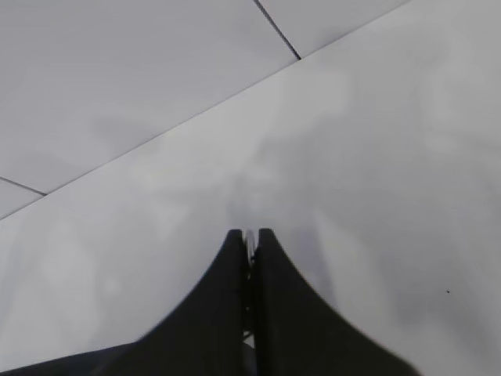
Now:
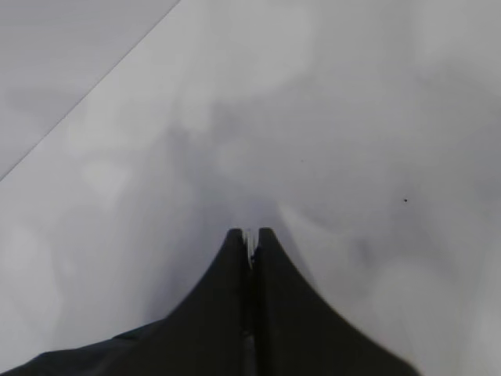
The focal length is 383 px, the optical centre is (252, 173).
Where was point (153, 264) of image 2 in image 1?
hidden
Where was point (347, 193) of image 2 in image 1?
[396, 269]
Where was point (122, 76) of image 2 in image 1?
[197, 124]
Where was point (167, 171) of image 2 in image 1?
[226, 214]
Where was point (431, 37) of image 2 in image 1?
[486, 155]
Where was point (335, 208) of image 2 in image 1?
[383, 280]
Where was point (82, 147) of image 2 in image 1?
[146, 177]
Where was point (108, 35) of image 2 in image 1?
[197, 90]
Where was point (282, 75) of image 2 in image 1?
[349, 156]
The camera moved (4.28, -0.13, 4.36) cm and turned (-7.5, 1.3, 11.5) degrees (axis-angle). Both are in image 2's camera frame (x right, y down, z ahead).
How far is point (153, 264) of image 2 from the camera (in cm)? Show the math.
In image 1: hidden, so can't triangulate
Depth by eye ≈ 31.7 cm
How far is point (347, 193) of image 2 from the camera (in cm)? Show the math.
In image 1: (396, 269)
Lens distortion: small
With the camera's turn undone = (396, 269) rotated by (7.5, -1.3, -11.5) degrees = (394, 188)
Shift in x = 394 - 347 = 47 px
Pixels from centre = 394 - 252 = 142 px
Depth = (focal length × move right - pixels from centre × move ahead) / shift = (383 × 4.28 - 142 × 4.36) / 47 = (1639.24 - 619.12) / 47 = 1020.12 / 47 = 21.7 cm
